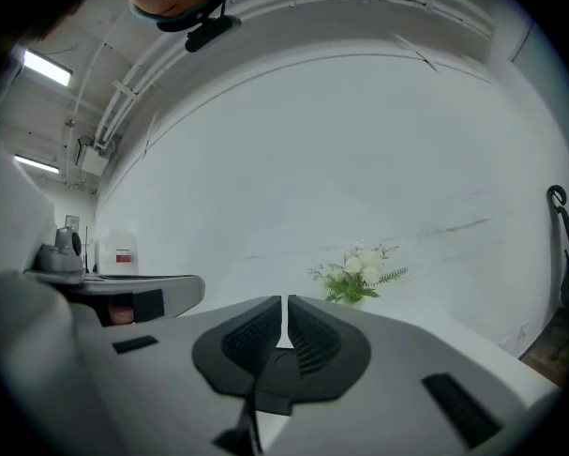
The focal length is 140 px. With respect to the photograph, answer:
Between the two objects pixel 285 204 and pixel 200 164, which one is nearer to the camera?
pixel 285 204

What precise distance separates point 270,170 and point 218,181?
234 millimetres

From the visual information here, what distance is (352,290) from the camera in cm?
26.8

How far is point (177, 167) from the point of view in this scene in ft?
2.176

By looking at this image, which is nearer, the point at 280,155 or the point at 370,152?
the point at 370,152

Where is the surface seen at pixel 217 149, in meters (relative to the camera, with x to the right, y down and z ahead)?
(-0.317, -0.369, 0.582)

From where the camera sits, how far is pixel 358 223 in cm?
38.6

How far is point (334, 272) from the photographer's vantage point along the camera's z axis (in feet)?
0.886

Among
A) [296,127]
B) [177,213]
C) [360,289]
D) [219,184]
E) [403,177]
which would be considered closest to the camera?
[360,289]

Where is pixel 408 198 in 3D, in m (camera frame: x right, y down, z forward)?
(0.378, -0.090, 0.349)

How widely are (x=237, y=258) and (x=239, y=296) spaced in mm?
139

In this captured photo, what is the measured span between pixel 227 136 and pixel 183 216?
17.04 inches

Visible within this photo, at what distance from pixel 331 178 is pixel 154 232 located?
97.0 cm

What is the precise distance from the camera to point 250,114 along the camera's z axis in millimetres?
558

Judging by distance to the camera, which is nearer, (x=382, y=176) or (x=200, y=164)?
(x=382, y=176)

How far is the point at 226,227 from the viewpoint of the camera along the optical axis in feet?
1.671

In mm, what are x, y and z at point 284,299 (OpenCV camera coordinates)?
(0, 227, 420)

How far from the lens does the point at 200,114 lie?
689mm

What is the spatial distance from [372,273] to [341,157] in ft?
1.213

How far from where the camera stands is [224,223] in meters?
0.514

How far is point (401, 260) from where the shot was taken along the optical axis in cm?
33.9

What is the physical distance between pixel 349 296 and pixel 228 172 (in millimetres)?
594

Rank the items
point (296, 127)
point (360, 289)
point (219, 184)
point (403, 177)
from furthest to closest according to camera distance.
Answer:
point (219, 184), point (296, 127), point (403, 177), point (360, 289)
